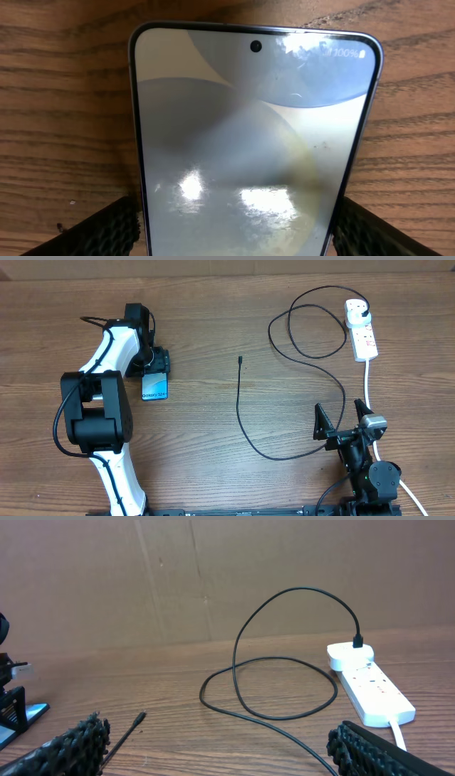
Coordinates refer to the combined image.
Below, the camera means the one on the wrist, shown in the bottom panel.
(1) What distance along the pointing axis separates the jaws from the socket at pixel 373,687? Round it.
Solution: Around 0.21m forward.
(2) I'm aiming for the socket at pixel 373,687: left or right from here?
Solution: Right, that's it.
